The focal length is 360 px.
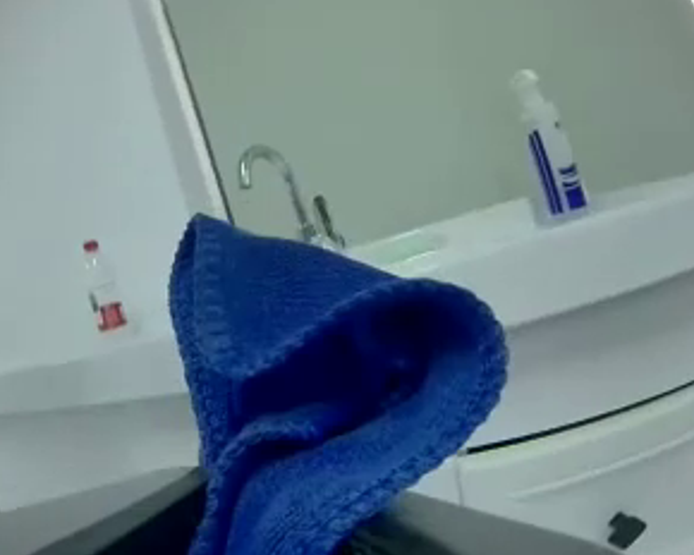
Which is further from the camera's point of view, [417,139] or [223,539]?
[417,139]

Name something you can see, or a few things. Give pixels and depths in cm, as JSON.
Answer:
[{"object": "blue knitted cloth", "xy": [319, 383], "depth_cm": 8.6}]

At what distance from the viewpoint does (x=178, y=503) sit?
0.067 m

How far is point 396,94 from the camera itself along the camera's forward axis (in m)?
0.843

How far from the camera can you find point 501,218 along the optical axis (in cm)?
61.4

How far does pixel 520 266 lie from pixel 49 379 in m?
0.378

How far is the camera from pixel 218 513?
0.071 meters

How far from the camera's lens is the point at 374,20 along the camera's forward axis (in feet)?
2.706

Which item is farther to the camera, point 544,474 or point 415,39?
point 415,39

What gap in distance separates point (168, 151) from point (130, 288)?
366 millimetres

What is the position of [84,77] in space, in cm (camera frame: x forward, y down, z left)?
(78.3, -60.1, 72.1)

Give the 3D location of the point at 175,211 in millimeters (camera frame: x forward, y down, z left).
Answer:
(784, -162, 401)

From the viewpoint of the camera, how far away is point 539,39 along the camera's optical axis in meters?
0.797

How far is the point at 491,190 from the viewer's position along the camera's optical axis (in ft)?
2.776

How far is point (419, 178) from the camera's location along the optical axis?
33.86 inches

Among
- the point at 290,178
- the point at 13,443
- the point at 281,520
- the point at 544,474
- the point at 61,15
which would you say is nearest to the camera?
the point at 281,520

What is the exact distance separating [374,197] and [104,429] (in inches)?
29.43

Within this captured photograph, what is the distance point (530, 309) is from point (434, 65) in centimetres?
81.9
